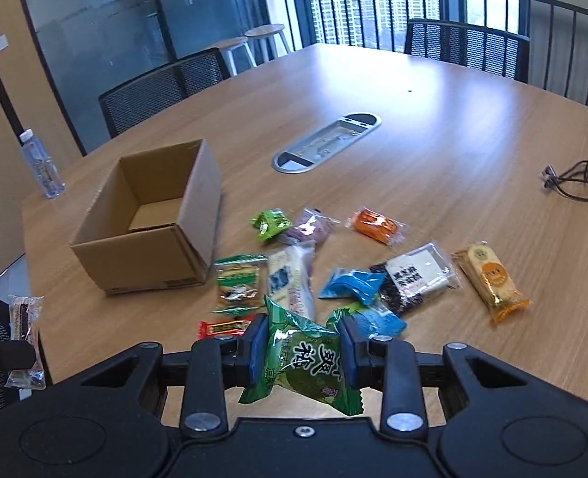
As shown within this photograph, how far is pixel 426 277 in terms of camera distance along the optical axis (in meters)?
0.34

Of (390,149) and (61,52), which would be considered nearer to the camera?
(390,149)

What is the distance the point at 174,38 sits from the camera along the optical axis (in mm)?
1986

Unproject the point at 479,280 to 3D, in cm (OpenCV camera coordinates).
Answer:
(19.9, 4.5, 33.3)

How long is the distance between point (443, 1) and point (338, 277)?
1868mm

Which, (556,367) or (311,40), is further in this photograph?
(311,40)

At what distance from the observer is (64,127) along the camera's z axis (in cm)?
174.2

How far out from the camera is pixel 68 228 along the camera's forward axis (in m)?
0.58

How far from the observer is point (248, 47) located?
205.1 centimetres

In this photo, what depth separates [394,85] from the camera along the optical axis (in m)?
0.79

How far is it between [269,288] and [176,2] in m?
2.36

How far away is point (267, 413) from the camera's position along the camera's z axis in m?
0.29

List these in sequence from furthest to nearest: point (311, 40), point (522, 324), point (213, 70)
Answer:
point (311, 40) → point (213, 70) → point (522, 324)

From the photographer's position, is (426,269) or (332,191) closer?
(426,269)

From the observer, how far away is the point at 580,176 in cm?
44.2

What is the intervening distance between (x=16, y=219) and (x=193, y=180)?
7.114 ft

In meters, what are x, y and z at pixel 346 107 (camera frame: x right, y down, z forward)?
(0.114, -0.291, 0.723)

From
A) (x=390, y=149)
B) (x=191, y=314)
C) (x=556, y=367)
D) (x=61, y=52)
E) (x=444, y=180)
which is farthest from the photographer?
(x=61, y=52)

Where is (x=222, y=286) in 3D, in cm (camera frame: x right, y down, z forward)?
(-8.1, 5.4, 38.3)

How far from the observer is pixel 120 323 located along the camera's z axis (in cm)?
39.3

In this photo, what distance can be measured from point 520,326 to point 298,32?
106.08 inches

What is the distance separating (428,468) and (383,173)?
515 mm

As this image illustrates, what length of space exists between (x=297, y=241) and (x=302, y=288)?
0.09 meters
